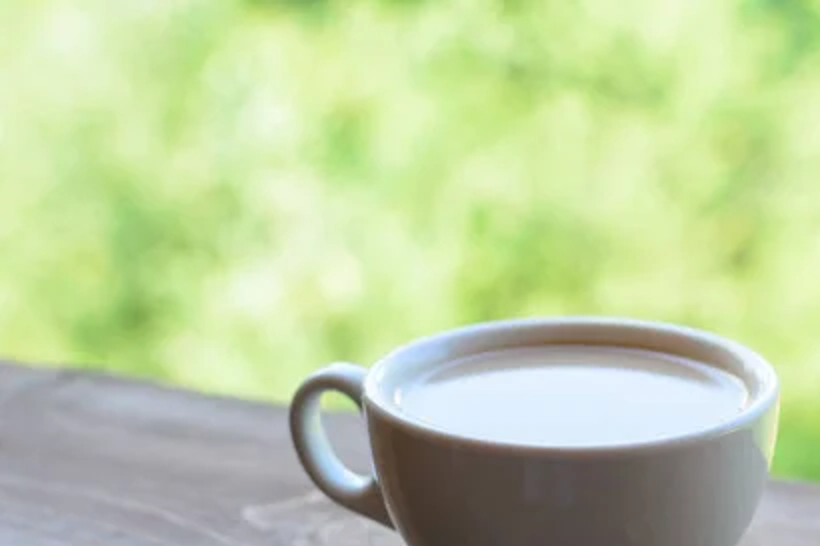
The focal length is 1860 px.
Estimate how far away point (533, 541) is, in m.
0.42
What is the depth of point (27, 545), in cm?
48.9
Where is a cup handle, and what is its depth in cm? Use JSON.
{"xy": [323, 449], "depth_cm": 47.8}
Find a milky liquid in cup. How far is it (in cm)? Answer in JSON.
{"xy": [575, 397], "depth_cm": 45.7}
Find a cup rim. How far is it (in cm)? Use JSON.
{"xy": [551, 333], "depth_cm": 48.9}
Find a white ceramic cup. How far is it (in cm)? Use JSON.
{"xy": [551, 495], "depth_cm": 41.2}
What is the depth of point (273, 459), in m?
0.56
